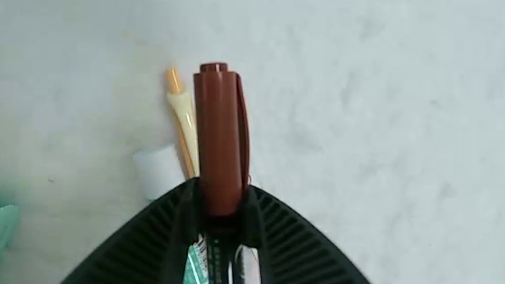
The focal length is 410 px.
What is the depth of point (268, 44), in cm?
19.0
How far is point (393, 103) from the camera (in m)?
0.194
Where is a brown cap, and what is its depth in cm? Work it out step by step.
Pixel: (220, 108)
Edges: (218, 64), (228, 214)
Size in pixels = sqrt((228 - 218)^2 + (214 - 64)^2) = 150 px
Real size: about 4.7 cm
Depth = focal length * real size / size in pixels = 410 * 4.7 / 150 = 12.8 cm
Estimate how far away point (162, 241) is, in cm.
10.5
